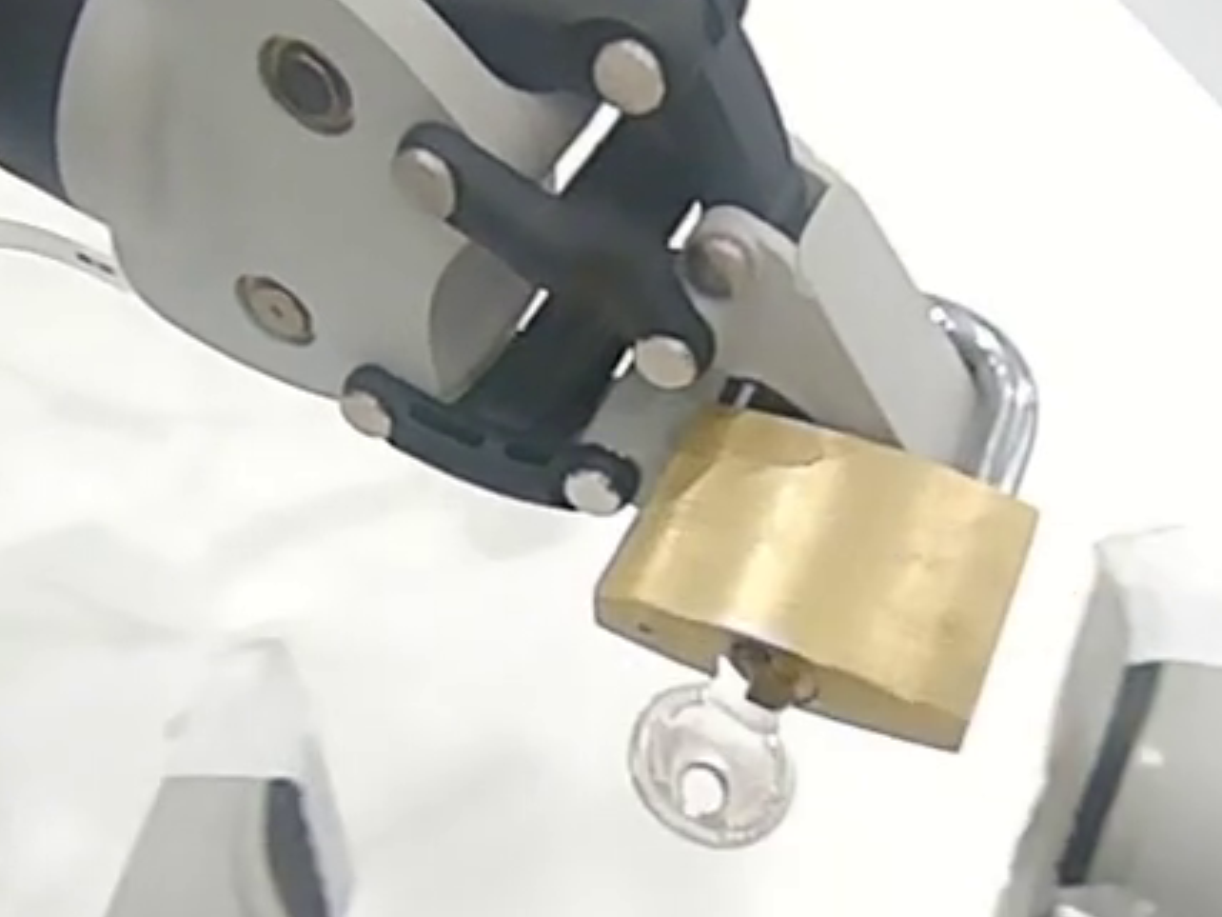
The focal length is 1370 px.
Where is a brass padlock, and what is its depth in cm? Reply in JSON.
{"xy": [820, 607], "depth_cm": 16.5}
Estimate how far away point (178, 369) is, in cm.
36.7
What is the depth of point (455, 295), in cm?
16.9
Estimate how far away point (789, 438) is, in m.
0.173
